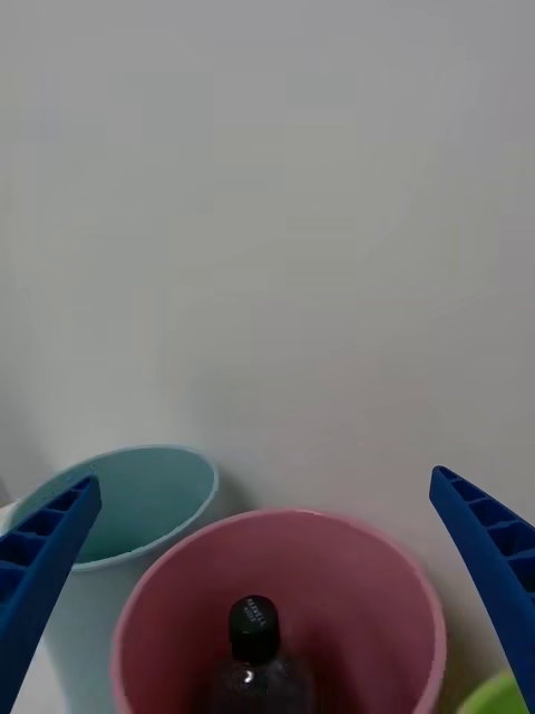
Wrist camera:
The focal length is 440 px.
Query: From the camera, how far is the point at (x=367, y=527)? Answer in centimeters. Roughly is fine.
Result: 28 cm.
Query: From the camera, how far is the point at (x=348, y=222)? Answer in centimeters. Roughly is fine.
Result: 24 cm.
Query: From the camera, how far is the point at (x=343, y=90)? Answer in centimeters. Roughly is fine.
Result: 23 cm.
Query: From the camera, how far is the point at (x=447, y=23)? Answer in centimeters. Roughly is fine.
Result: 19 cm.
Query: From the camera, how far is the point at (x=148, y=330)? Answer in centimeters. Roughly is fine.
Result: 43 cm.
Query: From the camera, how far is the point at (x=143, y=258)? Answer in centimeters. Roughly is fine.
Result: 40 cm.
